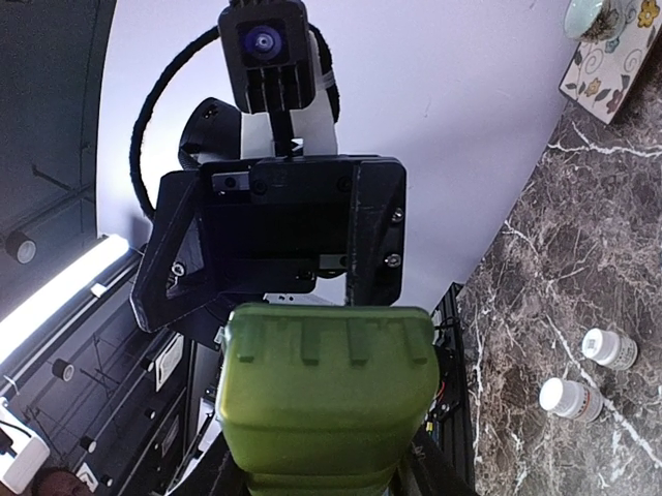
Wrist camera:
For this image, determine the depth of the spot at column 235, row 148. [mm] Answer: 230 mm
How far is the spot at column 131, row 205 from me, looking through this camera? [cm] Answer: 80.3 cm
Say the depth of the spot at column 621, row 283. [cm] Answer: 26.1 cm
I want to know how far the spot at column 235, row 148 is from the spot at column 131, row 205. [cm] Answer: 71.2 cm
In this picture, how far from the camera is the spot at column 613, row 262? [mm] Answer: 281 mm
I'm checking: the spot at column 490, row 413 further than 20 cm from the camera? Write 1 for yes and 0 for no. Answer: 1
